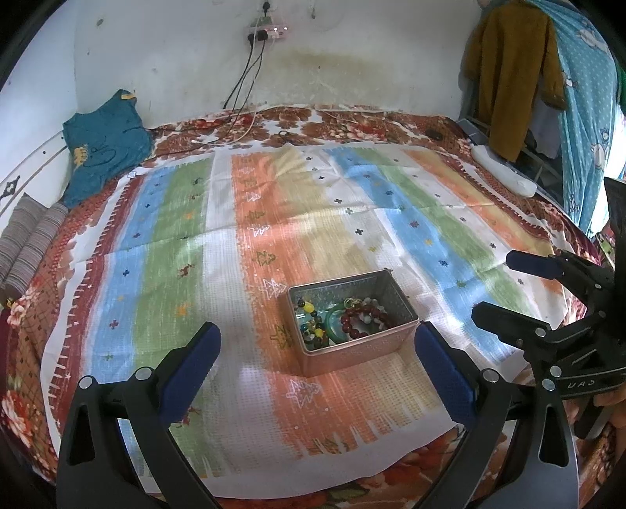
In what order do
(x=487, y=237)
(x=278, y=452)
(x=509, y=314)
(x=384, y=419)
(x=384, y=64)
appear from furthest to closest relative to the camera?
1. (x=384, y=64)
2. (x=487, y=237)
3. (x=384, y=419)
4. (x=278, y=452)
5. (x=509, y=314)

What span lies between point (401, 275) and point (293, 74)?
100.4cm

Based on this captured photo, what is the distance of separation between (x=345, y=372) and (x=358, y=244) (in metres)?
0.242

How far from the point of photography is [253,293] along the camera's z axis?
34.3cm

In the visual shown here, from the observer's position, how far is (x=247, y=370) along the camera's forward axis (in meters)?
0.256

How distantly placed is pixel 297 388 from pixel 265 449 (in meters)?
0.086

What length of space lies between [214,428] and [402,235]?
462mm

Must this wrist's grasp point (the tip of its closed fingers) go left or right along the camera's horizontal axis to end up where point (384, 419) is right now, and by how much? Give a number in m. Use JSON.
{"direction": "right", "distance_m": 0.074}

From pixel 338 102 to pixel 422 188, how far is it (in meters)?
0.690

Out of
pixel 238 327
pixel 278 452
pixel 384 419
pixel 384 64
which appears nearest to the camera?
pixel 278 452

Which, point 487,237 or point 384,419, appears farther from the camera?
point 487,237

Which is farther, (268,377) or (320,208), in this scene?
(320,208)

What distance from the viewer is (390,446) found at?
186mm

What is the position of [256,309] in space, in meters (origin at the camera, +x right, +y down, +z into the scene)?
(-0.085, 0.072, 0.324)

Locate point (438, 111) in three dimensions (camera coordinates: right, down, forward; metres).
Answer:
(0.719, -0.872, 1.096)

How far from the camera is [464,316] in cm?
33.7

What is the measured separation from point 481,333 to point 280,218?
429mm

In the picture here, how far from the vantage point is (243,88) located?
2.759 ft

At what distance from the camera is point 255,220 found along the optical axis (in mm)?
473

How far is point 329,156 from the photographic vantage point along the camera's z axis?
720mm

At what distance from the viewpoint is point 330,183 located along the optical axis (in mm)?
592

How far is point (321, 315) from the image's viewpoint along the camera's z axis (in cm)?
32.4

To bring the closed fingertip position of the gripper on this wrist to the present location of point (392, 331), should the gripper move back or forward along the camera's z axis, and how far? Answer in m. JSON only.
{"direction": "forward", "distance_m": 0.120}

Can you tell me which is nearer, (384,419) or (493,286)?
(384,419)

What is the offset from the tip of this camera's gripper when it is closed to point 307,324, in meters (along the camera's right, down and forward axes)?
(-0.013, 0.053, 0.181)

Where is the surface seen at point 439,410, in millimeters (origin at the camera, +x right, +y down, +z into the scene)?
(144, 180, 215)

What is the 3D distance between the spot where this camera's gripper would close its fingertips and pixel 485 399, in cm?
9.5
